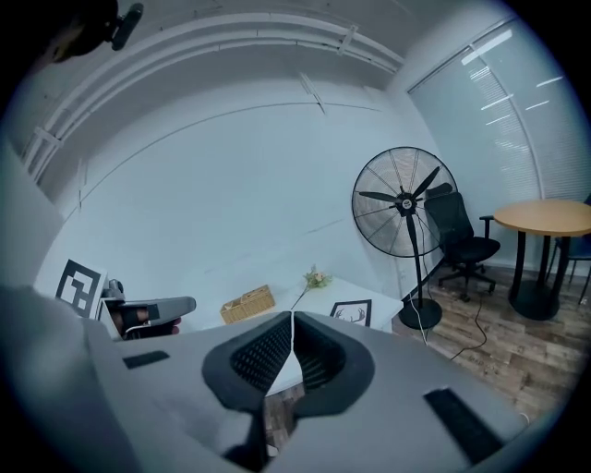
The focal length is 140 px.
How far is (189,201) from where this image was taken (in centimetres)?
73.0

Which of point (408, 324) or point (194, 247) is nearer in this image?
point (194, 247)

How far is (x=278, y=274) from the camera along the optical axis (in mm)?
862

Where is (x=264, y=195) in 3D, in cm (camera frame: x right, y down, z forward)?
(-19.8, -27.6, 84.3)

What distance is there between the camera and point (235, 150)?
796 mm

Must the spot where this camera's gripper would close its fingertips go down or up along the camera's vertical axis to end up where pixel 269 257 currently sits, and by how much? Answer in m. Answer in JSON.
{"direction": "down", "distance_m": 0.059}

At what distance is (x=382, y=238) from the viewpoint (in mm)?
928

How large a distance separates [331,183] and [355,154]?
1.259ft

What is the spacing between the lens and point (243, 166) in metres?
0.81

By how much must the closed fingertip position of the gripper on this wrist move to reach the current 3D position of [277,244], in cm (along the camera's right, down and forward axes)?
(-10.9, -2.1, 75.6)

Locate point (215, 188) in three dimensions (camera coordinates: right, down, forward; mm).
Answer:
(-500, -313, 770)

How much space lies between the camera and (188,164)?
0.72 m

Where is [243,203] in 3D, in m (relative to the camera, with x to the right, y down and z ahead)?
(-0.324, -0.218, 0.813)

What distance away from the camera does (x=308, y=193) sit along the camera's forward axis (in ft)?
2.99

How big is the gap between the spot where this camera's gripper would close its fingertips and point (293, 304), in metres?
0.64

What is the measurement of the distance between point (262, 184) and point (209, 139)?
525mm

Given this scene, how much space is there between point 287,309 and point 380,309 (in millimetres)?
422

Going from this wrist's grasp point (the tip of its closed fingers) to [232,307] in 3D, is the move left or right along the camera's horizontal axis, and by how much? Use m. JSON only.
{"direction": "left", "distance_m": 0.340}

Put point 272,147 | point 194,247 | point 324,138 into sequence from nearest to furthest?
point 194,247, point 272,147, point 324,138

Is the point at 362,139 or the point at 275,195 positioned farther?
the point at 362,139

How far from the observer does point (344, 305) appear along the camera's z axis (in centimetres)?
50.7

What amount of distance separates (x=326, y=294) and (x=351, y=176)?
0.88m

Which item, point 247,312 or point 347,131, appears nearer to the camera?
point 247,312

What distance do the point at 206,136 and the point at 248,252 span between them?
2.862ft

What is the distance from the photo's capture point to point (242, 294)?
0.81 meters

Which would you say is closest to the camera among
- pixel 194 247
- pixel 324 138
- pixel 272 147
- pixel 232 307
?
pixel 232 307

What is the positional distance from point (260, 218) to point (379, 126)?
5.084 feet
